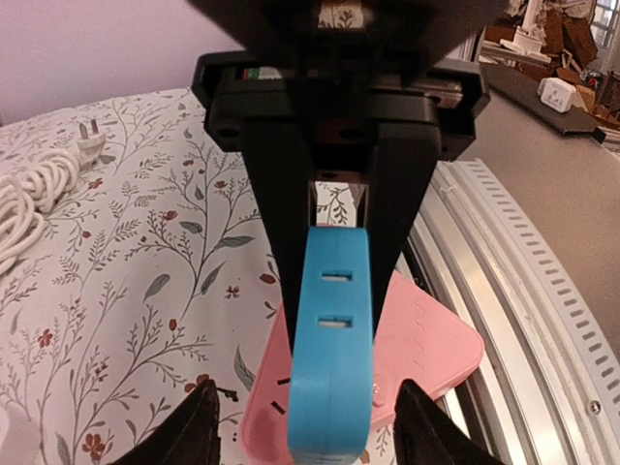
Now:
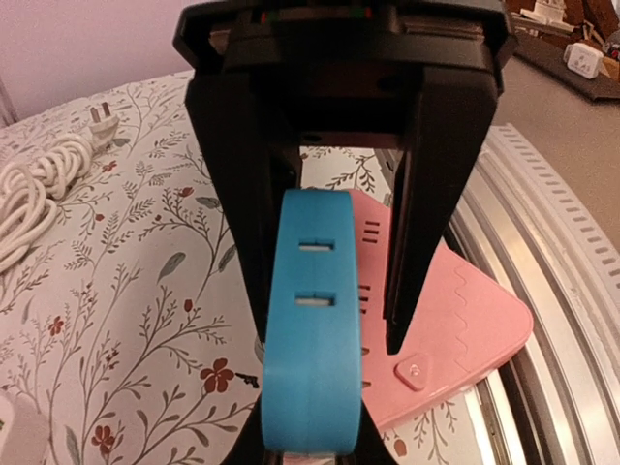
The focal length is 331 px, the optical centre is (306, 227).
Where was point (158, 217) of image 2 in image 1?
[143, 238]
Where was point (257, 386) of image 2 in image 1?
[236, 399]
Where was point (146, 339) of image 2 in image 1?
[134, 354]
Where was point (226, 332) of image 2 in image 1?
[208, 350]
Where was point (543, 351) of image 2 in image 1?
[497, 373]
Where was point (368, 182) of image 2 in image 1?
[341, 214]
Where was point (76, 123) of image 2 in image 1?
[61, 135]
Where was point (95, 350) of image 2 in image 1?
[84, 363]
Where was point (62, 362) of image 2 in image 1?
[52, 373]
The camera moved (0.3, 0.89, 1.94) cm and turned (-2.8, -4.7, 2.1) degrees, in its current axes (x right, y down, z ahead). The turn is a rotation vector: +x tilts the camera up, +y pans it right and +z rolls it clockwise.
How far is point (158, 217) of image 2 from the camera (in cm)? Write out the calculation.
Match in image 1: (143, 238)
Lens distortion: too large to triangulate
Depth ≈ 23.4 cm
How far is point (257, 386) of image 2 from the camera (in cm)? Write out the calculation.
Match in image 1: (236, 399)
Lens distortion: too large to triangulate
Depth ≈ 14.7 cm
